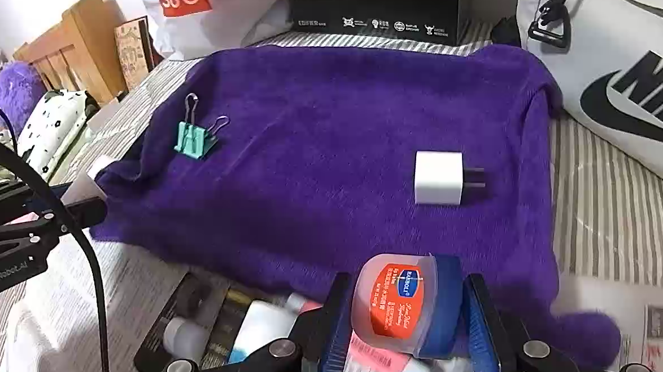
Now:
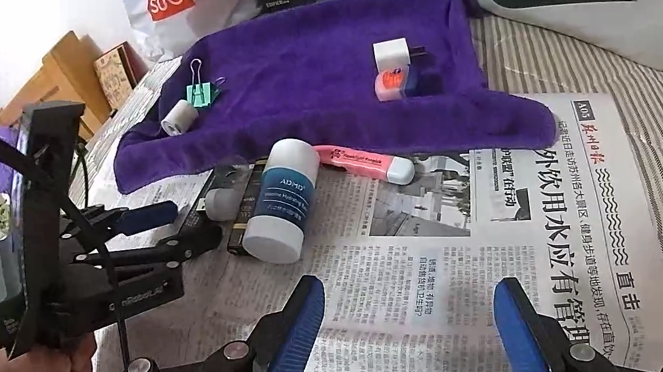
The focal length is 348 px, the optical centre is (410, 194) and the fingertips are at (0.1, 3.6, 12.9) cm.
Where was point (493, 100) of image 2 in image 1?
[555, 315]
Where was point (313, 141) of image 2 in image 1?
[311, 294]
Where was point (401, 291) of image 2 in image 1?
out of view
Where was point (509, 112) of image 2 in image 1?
[570, 334]
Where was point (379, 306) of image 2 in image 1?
out of view
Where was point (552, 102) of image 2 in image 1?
[623, 309]
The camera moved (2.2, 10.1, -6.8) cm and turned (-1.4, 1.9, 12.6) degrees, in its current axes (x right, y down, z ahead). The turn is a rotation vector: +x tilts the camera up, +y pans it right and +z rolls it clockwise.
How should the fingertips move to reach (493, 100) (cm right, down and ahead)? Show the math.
Match in image 1: (555, 315)
Lens distortion: too large to triangulate
Depth ≈ 20.8 cm
Right of the camera ≈ 5.2 cm
Down from the camera ≈ -5.9 cm
Offset = (right, down, depth) - fingertips = (5.2, -5.9, 20.8) - (0.1, 3.6, 12.9) = (5.1, -9.5, 7.9) cm
If I closed now, would that point be between the fingertips? no
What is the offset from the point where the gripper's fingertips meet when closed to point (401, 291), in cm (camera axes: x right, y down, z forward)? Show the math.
Match in image 1: out of view, so can't triangulate
Depth ≈ 18.2 cm
Right of the camera = (x - centre x) · depth / focal length = (401 - 410) · 18.2 / 348 = -0.5 cm
Down from the camera = (y - centre y) · depth / focal length = (291 - 194) · 18.2 / 348 = 5.1 cm
Offset = (right, down, depth) - fingertips = (-0.5, 5.1, 18.2) - (0.1, 3.6, 12.9) = (-0.6, 1.5, 5.3) cm
If I closed now, would that point be between the fingertips? no
